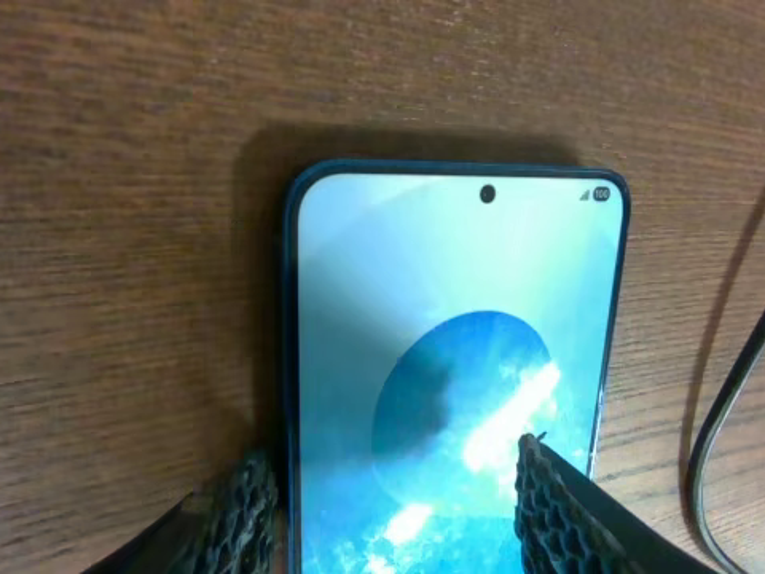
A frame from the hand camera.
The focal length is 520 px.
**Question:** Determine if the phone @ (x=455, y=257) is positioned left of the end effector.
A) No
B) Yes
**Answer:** A) No

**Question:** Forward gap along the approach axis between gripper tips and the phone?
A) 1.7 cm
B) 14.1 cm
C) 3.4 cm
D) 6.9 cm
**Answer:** A) 1.7 cm

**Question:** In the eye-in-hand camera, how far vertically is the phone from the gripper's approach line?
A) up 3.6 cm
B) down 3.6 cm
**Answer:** A) up 3.6 cm

